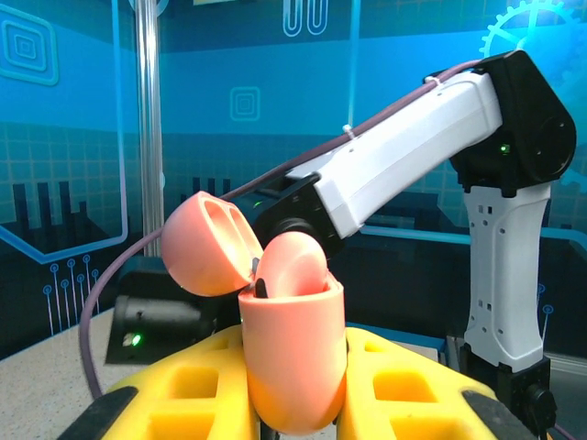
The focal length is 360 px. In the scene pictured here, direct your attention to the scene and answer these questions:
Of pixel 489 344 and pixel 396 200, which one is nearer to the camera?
pixel 489 344

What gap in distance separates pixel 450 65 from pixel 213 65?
1.677 ft

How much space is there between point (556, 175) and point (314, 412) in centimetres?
34.9

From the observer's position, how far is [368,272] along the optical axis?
77.5cm

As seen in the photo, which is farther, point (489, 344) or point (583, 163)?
point (583, 163)

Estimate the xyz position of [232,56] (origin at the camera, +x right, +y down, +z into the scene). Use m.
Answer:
(-0.138, -0.369, 0.804)

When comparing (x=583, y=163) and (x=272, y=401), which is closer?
(x=272, y=401)

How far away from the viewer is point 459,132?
0.289m

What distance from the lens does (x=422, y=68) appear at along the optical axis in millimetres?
677

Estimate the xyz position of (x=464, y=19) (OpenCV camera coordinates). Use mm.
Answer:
(310, -362, 640)

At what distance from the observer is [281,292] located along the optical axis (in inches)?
2.69

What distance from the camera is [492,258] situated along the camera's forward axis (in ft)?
1.159

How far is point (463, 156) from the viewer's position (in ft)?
1.172

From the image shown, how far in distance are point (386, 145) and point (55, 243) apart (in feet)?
2.323

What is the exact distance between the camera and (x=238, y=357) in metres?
0.072

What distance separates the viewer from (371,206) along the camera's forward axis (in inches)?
10.52

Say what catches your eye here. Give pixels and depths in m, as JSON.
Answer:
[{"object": "open salmon case", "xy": [292, 348], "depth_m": 0.062}]

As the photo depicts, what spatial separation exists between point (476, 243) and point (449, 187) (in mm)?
356
